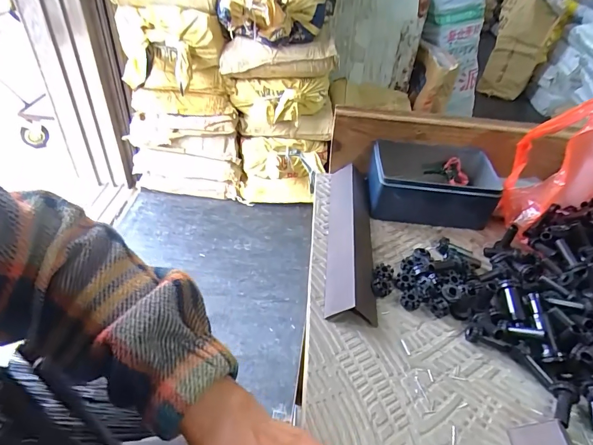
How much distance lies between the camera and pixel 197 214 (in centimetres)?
180.2

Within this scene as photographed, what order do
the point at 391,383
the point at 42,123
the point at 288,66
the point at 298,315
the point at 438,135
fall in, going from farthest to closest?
the point at 42,123 > the point at 288,66 > the point at 298,315 > the point at 438,135 > the point at 391,383

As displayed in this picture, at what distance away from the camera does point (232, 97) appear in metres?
1.677

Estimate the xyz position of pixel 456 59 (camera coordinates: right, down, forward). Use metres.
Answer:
(0.856, -0.876, 2.072)

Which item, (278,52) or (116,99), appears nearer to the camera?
(278,52)

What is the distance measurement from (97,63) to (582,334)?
5.858 ft

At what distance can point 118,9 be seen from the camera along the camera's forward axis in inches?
57.71

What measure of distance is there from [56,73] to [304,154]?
1.122m

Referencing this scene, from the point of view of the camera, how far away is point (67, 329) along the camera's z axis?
331mm

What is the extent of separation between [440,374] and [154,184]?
1799mm

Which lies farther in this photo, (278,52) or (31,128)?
(31,128)

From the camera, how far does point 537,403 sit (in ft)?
1.044

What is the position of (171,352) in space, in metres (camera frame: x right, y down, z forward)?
(-0.088, 0.091, 0.271)

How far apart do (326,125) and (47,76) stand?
49.02 inches

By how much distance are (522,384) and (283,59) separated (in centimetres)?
142.3

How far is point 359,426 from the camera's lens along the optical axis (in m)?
0.291

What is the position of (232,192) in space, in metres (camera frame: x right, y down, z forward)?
(-0.315, -0.149, 1.900)

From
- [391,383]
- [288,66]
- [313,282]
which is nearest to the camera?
[391,383]

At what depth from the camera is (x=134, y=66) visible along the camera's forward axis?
55.84 inches

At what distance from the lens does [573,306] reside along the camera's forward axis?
35.8cm

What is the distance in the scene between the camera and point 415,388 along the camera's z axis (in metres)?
0.318

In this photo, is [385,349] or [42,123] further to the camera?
[42,123]

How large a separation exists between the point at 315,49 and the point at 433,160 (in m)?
1.124
